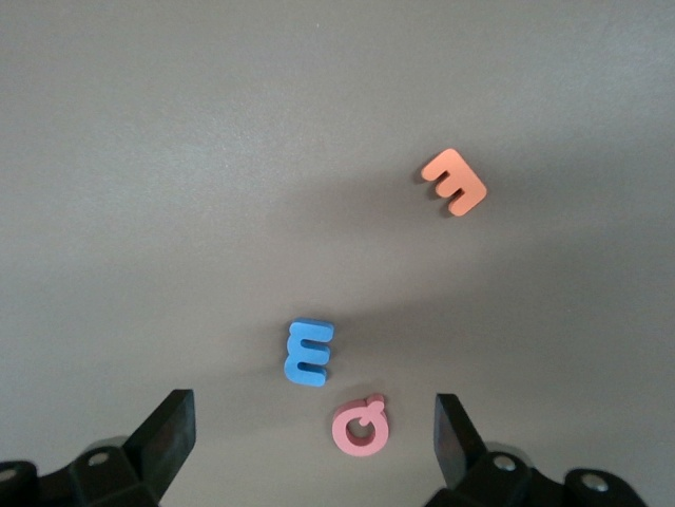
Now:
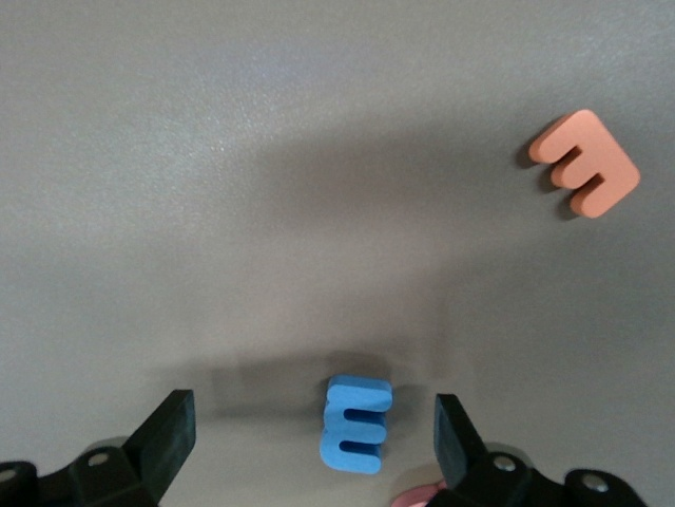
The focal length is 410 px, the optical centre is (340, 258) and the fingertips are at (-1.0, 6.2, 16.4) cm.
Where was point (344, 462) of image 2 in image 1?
[300, 377]
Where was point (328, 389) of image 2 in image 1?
[290, 325]
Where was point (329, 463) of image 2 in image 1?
[290, 378]
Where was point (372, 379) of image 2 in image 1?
[321, 320]
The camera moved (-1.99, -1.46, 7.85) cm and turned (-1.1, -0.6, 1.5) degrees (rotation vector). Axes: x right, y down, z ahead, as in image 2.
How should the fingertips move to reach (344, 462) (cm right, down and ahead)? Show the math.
In image 1: (300, 377)
Lens distortion: small
Without the rotation = (300, 377) rotated by (1.1, 0.6, -1.5) degrees = (308, 369)
Shift in y = 369 - 462 = -93 px
Pixels from centre = 369 - 258 = 111 px
Depth = (focal length · move down - pixels from centre · move ahead) / shift = (410 · (-1.46) - 111 · 7.85) / (-93) = (-598.6 - 871.35) / (-93) = -1469.95 / (-93) = 15.8 cm
Right of the camera = (x - centre x) · depth / focal length = (344 - 340) · 15.8 / 410 = 0.2 cm
Down from the camera = (y - centre y) · depth / focal length = (462 - 258) · 15.8 / 410 = 7.9 cm
From the fingertips = (right, down, depth) - fingertips = (0.2, 7.9, 15.8) - (-1.0, 6.2, 16.4) = (1.2, 1.7, -0.6) cm
Would the fingertips close on that exact spot? maybe
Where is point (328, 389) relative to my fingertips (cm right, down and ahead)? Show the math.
In image 1: (290, 325)
Lens distortion: small
Without the rotation = (290, 325) rotated by (1.1, 0.6, -1.5) degrees = (296, 318)
Shift in y = 318 - 389 = -71 px
Pixels from centre = 318 - 258 = 60 px
Depth = (focal length · move down - pixels from centre · move ahead) / shift = (410 · (-1.46) - 60 · 7.85) / (-71) = (-598.6 - 471) / (-71) = -1069.6 / (-71) = 15.1 cm
Right of the camera = (x - centre x) · depth / focal length = (328 - 340) · 15.1 / 410 = -0.4 cm
Down from the camera = (y - centre y) · depth / focal length = (389 - 258) · 15.1 / 410 = 4.8 cm
From the fingertips = (right, down, depth) - fingertips = (-0.4, 4.8, 15.1) - (-1.0, 6.2, 16.4) = (0.6, -1.4, -1.3) cm
Would the fingertips close on that exact spot? maybe
